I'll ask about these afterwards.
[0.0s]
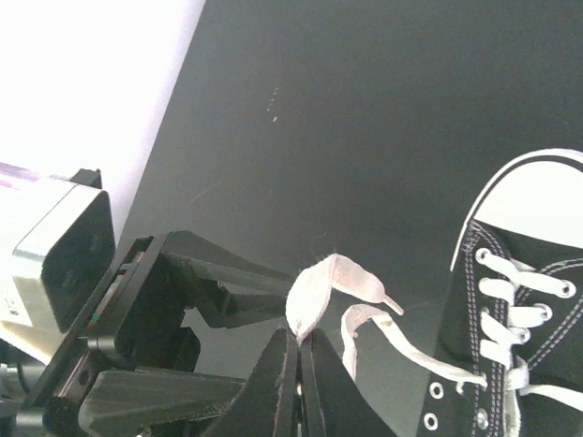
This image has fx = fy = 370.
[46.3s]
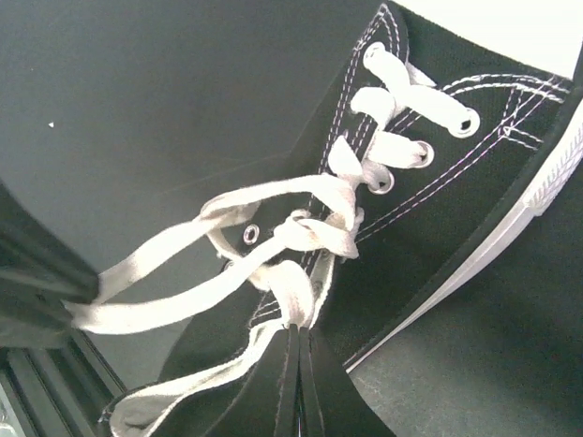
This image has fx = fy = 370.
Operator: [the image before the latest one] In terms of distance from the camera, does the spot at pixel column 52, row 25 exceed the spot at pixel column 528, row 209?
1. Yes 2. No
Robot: 1.
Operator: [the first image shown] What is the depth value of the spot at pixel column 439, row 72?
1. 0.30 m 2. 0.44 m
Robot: 1.
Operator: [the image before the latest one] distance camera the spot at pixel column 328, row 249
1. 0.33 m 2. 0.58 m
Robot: 1.
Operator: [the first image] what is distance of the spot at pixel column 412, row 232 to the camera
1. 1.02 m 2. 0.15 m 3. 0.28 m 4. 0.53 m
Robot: 3.
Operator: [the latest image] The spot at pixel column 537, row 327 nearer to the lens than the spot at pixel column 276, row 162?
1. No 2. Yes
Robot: 2.
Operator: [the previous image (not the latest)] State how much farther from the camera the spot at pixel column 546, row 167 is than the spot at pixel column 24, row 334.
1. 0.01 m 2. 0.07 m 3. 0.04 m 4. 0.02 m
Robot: 3.
